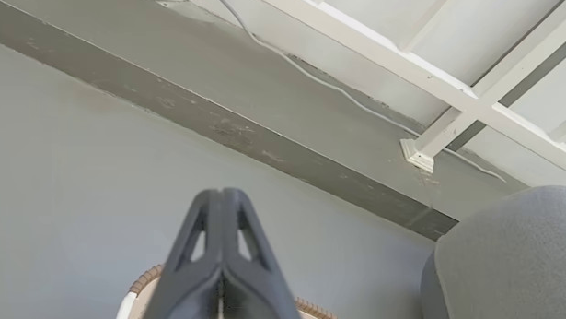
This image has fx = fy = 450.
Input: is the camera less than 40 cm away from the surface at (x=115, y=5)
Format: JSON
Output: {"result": false}
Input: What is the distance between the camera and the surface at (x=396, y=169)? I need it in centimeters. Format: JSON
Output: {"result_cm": 96.3}
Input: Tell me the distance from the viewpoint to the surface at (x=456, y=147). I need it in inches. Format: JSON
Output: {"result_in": 47.6}
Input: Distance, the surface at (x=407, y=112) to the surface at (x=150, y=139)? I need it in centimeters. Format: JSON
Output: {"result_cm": 71.1}
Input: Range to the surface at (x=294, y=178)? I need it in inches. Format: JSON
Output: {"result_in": 34.3}
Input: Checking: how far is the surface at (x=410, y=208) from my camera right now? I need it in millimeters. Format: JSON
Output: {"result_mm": 937}
